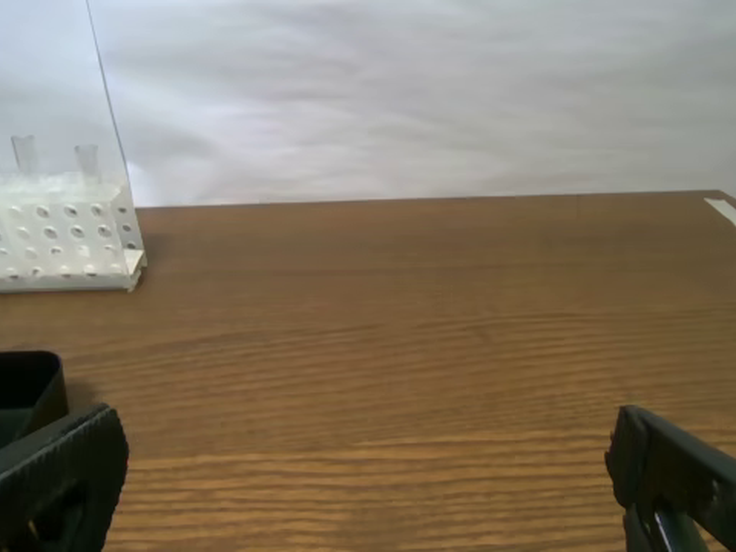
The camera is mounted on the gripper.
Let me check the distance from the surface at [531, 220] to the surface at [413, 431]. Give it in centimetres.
35.4cm
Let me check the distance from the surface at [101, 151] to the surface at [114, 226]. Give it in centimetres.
19.5cm
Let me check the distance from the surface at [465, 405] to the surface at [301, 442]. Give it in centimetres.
11.2cm
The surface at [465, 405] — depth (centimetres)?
33.8cm
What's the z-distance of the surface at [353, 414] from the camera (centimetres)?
32.9cm
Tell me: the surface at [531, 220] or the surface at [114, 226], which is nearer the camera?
the surface at [114, 226]
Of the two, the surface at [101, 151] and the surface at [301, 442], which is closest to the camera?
the surface at [301, 442]
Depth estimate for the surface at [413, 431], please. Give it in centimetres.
31.8cm
